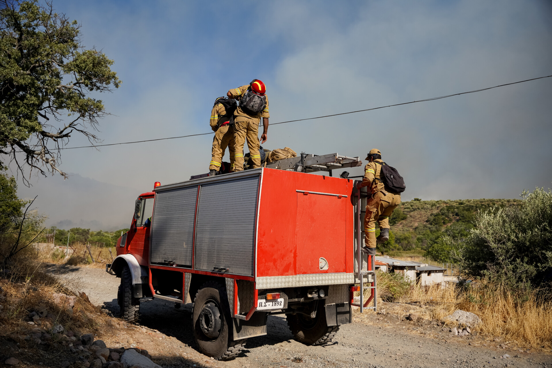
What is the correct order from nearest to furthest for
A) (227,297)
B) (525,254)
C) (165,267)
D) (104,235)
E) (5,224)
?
(227,297), (165,267), (525,254), (5,224), (104,235)

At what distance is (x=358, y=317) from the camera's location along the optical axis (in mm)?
9586

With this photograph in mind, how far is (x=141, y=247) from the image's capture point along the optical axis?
845 centimetres

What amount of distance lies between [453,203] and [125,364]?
66.7 meters

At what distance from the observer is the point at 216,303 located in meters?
6.07

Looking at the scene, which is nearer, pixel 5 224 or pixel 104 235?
pixel 5 224

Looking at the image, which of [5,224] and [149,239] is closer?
[149,239]

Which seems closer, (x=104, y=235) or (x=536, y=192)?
(x=536, y=192)

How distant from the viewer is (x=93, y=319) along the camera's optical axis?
22.4 feet

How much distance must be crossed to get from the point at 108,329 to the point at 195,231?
235 centimetres

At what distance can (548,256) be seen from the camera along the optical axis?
8891 millimetres

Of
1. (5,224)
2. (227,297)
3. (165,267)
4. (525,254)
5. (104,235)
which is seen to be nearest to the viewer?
(227,297)

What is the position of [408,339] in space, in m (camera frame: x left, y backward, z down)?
(-2.67, -7.70, 3.14)

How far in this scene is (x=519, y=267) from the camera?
939cm

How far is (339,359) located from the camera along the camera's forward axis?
20.8 feet

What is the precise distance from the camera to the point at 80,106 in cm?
1309

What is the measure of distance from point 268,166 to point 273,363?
142 inches

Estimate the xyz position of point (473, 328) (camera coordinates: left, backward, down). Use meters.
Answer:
(-4.14, -8.03, 3.04)

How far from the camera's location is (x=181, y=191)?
7.33 meters

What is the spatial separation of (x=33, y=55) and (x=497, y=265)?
595 inches

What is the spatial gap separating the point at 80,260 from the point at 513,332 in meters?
21.0

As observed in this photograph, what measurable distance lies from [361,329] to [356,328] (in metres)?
0.17

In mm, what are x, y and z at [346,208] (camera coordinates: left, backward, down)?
(-1172, -6371, 400)
